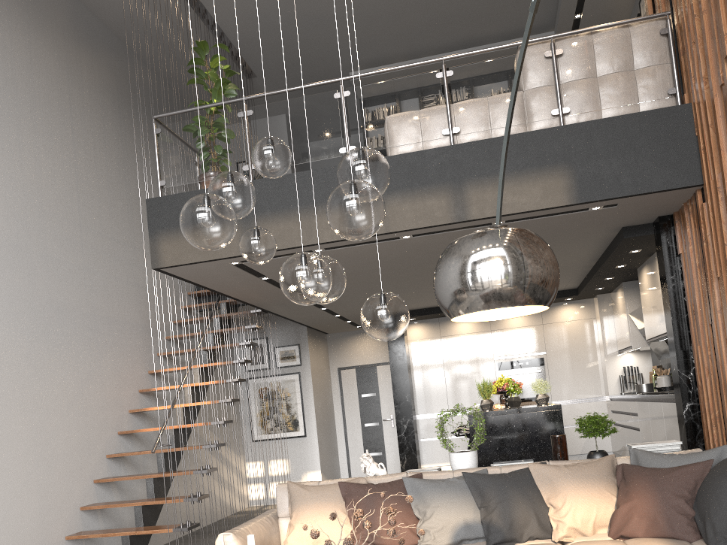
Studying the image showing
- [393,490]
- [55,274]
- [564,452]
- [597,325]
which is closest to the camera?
[393,490]

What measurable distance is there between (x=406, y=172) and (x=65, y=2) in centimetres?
441

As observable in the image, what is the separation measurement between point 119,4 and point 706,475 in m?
7.37

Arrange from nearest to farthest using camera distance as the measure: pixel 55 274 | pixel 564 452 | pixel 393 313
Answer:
pixel 393 313 → pixel 564 452 → pixel 55 274

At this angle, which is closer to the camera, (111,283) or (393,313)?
(393,313)

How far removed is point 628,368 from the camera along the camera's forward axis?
346 inches

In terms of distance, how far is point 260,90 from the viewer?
32.4 ft

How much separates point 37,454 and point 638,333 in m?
6.78

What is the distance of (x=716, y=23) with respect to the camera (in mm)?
4448

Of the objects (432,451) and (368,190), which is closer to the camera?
(368,190)

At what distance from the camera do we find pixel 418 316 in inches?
373

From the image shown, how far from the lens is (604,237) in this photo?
618 cm

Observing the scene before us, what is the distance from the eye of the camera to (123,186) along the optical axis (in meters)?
7.76

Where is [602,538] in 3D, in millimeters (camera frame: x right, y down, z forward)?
(1431, 1577, 3732)

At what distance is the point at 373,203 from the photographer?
2.60 meters

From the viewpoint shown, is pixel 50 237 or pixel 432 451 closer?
pixel 50 237

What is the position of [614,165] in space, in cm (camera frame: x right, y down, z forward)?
(184, -77, 500)

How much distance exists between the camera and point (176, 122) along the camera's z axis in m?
5.88

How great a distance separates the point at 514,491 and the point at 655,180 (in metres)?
2.52

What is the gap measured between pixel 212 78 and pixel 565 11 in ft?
15.2

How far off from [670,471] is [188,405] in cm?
480

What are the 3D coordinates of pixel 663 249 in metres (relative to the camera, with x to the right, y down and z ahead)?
(2.50, -0.18, 5.57)

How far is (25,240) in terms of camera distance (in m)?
5.91
